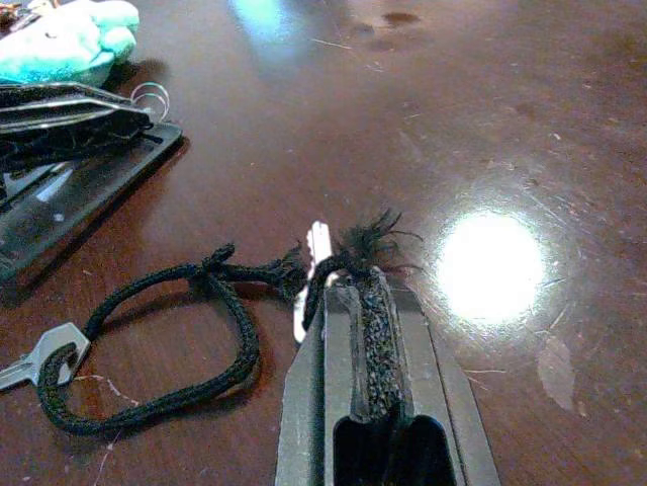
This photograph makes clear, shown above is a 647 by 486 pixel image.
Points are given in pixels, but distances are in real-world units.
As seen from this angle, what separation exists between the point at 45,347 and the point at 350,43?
0.211 metres

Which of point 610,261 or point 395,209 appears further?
point 395,209

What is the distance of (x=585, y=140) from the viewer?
0.481 feet

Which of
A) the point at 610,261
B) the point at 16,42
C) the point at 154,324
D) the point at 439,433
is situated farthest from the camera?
the point at 16,42

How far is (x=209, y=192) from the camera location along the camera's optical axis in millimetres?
187

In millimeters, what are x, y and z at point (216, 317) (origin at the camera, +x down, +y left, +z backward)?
(28, 37, -143)

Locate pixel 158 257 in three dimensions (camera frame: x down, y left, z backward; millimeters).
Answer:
(8, 69, -170)

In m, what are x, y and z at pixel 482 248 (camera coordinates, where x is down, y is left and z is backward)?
(0.003, -0.051, -0.131)

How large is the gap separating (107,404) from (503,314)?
0.128 metres

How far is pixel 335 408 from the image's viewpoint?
0.217ft

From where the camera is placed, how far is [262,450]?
111 millimetres

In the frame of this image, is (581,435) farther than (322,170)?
No

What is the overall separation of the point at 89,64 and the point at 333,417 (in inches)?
11.61

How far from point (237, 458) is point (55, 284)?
121mm

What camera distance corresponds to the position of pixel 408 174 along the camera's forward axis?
15.9 cm

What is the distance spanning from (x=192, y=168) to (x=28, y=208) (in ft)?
0.296

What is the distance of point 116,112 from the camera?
0.204 meters

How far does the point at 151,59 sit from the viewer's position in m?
0.296

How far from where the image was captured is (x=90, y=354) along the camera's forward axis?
0.149 meters

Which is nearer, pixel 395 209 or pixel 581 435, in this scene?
pixel 581 435

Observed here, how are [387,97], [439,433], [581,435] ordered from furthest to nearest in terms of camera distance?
[387,97] → [581,435] → [439,433]

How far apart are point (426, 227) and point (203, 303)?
84 millimetres

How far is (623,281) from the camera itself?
0.113 metres
